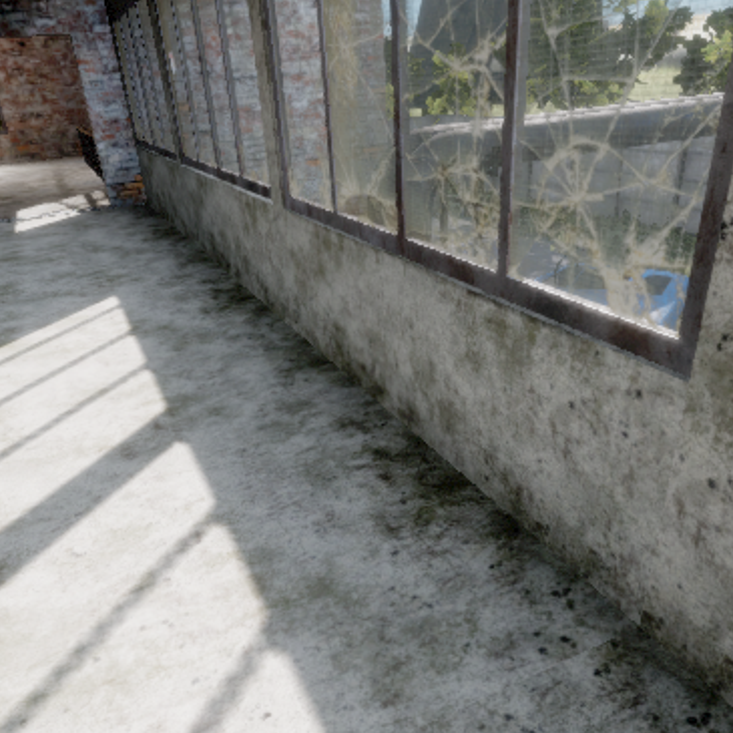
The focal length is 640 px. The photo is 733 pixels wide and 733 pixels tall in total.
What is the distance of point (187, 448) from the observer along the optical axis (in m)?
3.01

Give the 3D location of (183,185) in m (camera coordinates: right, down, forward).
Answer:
(-1.92, -1.85, 6.90)

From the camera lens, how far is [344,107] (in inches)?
424

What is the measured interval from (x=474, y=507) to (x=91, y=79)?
9.02 metres

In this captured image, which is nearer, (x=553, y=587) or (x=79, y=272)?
(x=553, y=587)

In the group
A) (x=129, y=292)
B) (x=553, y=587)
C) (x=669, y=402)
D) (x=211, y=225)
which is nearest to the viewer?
(x=669, y=402)

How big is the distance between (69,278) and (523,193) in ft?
98.8

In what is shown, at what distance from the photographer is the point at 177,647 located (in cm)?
188

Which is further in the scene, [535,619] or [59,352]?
[59,352]

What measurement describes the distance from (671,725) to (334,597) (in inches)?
40.0

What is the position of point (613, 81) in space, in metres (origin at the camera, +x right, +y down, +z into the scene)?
(10.98, -12.51, 30.49)

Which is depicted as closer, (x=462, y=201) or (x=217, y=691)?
(x=217, y=691)

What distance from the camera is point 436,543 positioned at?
228 cm

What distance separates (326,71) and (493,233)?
82.4 feet

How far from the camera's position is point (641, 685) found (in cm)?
168

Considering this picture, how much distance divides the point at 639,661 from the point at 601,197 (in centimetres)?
2953

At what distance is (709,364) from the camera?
1.50 meters

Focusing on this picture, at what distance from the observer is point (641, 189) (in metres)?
26.6

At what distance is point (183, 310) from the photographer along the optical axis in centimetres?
498

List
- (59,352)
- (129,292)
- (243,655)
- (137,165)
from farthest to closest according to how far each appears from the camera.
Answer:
(137,165), (129,292), (59,352), (243,655)

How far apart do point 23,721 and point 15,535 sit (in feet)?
3.15

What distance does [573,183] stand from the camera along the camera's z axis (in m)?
30.0

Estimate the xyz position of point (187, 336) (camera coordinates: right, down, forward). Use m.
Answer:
(-1.24, -0.19, 4.44)
